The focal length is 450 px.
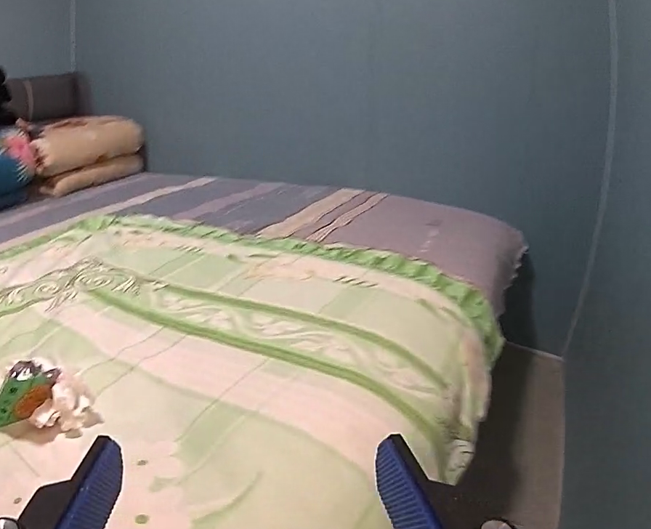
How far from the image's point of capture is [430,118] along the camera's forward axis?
153.9 centimetres

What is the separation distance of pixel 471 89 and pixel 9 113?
1.79 meters

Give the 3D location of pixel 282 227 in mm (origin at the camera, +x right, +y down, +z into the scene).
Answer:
(-112, -101, 1196)

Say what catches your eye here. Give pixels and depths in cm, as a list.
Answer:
- trash (37,405): 34.1 cm
- quilt (251,361): 46.9 cm

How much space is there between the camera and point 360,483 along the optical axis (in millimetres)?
321

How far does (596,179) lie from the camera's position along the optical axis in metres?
1.32

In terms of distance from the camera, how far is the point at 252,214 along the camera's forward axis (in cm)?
130.8

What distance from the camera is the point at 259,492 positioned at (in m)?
0.29

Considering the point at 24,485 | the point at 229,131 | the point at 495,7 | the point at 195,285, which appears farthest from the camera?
the point at 229,131

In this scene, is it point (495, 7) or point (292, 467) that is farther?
point (495, 7)

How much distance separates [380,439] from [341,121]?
1.50 m

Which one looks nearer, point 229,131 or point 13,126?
point 13,126

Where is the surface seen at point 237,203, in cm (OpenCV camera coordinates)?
(-28.2, -20.2, 144.1)

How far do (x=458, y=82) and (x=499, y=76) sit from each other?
0.506ft

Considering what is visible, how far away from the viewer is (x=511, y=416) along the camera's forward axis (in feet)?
3.98

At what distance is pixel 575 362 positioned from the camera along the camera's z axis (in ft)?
4.27

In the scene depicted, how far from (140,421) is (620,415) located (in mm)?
854

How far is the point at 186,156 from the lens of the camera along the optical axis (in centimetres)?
205.5
